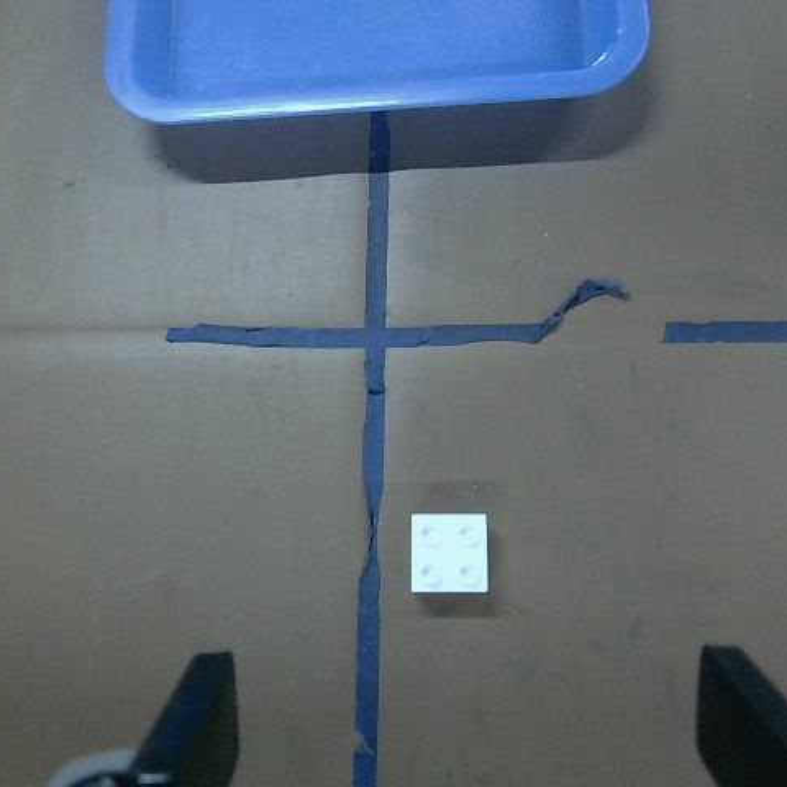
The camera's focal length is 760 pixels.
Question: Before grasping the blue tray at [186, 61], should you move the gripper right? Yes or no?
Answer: No.

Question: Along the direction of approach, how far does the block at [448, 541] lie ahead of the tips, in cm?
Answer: Approx. 15.6 centimetres.

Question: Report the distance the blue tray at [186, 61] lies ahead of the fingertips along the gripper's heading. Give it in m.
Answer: It's 0.268 metres.

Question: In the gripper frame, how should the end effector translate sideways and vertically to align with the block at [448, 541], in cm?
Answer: To center the block at [448, 541] on the tool axis, the gripper moves 0.5 centimetres to the right and 2.1 centimetres down.

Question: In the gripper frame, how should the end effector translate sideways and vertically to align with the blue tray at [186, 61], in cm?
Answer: Go 13.0 centimetres to the left and 20.6 centimetres up.

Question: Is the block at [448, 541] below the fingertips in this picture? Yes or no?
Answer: No.

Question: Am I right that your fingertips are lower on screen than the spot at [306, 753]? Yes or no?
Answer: No.

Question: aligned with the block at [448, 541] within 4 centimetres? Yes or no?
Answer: Yes.

